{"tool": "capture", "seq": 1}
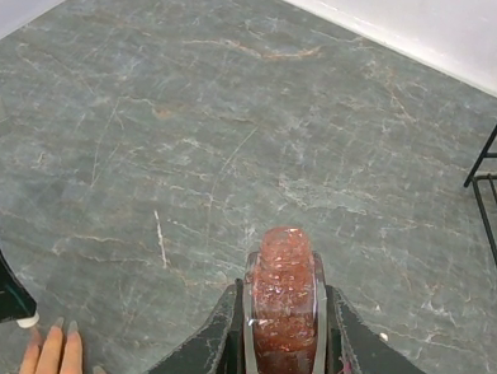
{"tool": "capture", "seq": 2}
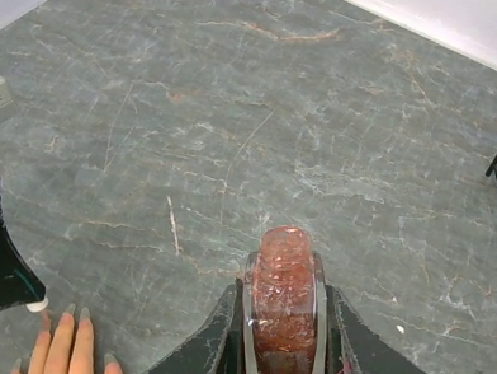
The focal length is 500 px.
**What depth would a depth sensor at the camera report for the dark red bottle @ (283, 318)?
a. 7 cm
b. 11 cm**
b

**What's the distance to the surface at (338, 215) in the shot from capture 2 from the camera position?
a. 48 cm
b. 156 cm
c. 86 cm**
a

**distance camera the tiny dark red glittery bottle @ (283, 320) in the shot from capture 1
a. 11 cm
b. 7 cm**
a

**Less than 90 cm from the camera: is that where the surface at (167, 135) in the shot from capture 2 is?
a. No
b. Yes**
b

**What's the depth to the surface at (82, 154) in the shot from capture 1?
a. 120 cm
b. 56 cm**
b

